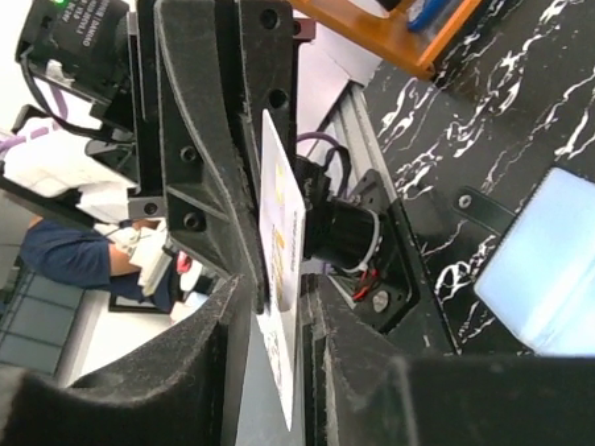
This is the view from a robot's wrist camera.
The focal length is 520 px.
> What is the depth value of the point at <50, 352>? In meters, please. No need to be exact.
about 2.34 m
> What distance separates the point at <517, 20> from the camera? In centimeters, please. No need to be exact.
about 43 cm
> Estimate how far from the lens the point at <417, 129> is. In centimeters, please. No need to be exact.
about 52 cm
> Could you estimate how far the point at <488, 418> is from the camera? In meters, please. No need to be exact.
about 0.03 m
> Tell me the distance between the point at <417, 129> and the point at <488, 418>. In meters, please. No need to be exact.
about 0.51 m
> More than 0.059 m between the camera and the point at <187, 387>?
yes
